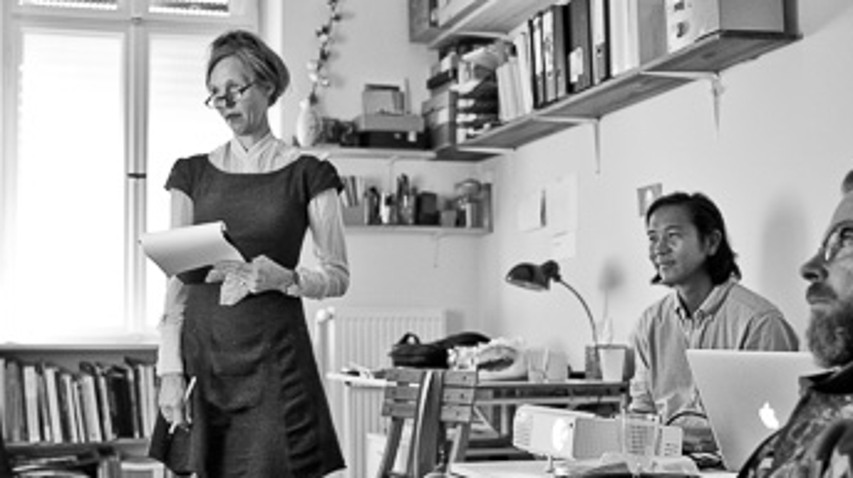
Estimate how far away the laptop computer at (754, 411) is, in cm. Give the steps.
Endpoints: (689, 368), (820, 368)
Physical size ~ 19.5 cm
Apparent size = 820 - 689 = 131 px
Focal length ~ 1220 px
Distance = focal length * physical size / apparent size = 1220 * 19.5 / 131 = 181.6 cm
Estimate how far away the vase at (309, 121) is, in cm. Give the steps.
Endpoints: (311, 100), (304, 149)
Physical size ~ 19.2 cm
Apparent size = sqrt((311 - 304)**2 + (149 - 100)**2) = 49 px
Distance = focal length * physical size / apparent size = 1220 * 19.2 / 49 = 478.0 cm
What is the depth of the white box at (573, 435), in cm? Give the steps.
Endpoints: (512, 428), (621, 441)
Physical size ~ 18.4 cm
Apparent size = sqrt((621 - 512)**2 + (441 - 428)**2) = 110 px
Distance = focal length * physical size / apparent size = 1220 * 18.4 / 110 = 204.1 cm
